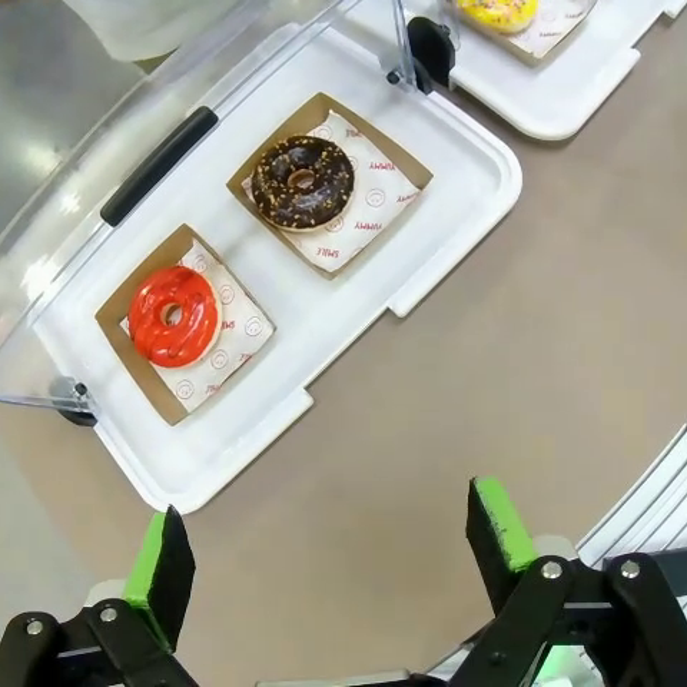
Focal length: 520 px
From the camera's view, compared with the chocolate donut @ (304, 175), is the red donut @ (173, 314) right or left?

Left

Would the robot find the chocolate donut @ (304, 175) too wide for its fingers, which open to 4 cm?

Yes

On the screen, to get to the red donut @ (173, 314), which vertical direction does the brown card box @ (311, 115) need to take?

Down

